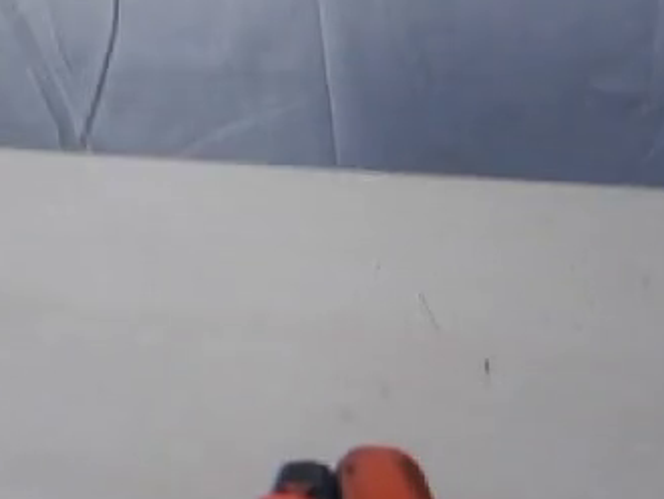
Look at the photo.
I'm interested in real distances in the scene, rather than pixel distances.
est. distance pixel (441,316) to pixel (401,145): 0.293 m
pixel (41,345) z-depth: 0.599 m
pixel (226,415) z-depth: 0.538 m
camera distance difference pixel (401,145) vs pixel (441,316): 0.263 m
